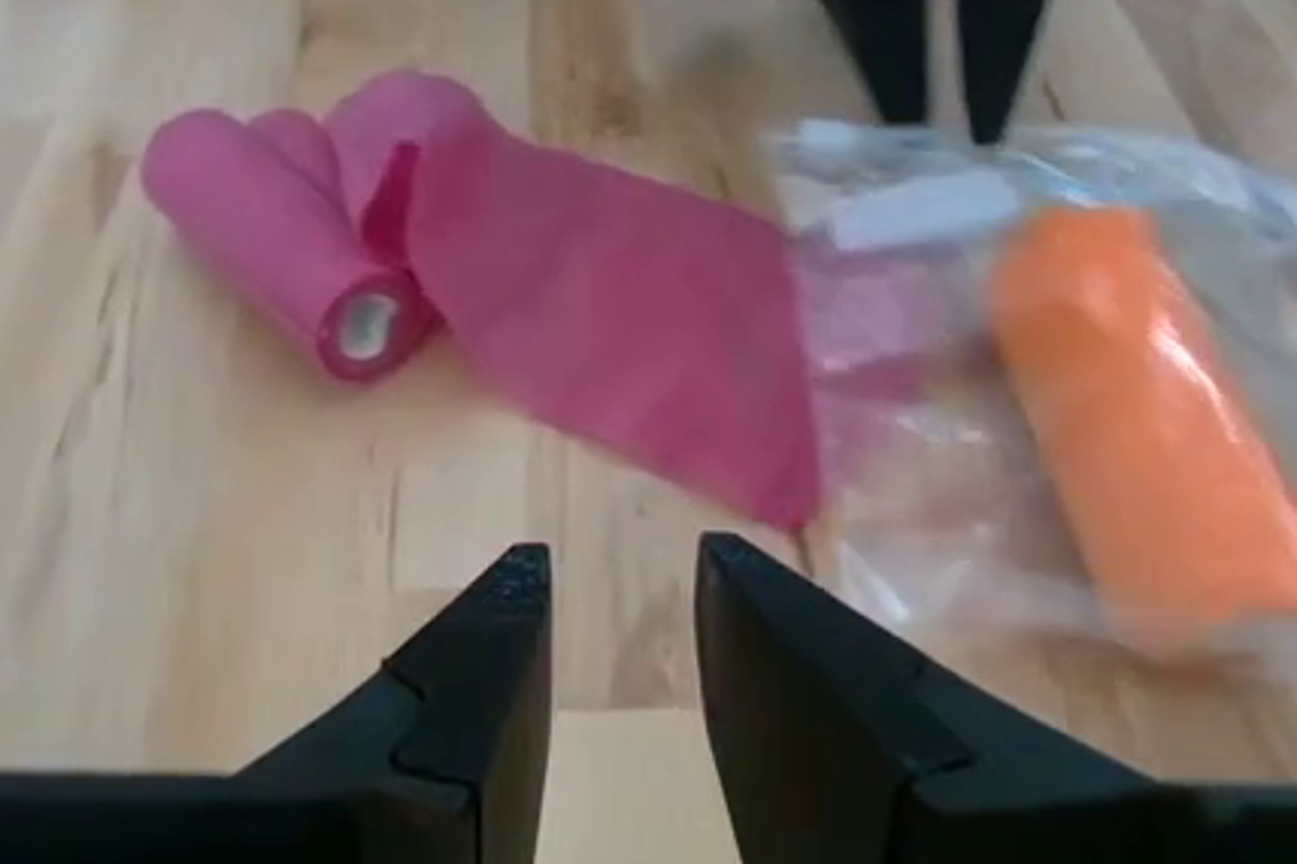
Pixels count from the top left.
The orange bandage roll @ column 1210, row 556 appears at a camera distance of 20 centimeters.
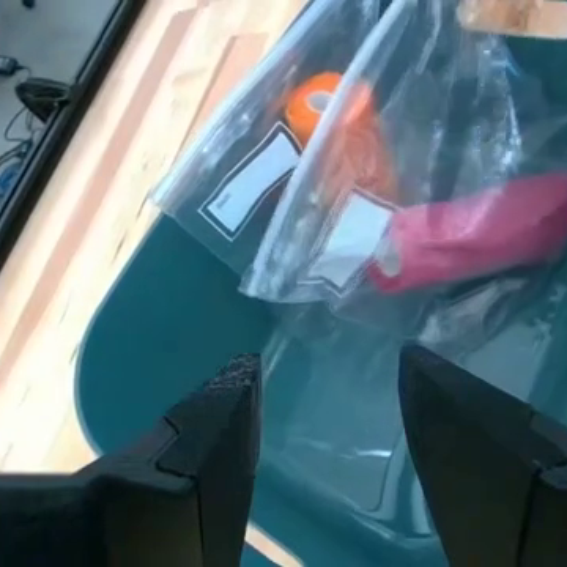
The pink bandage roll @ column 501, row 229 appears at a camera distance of 24 centimeters.
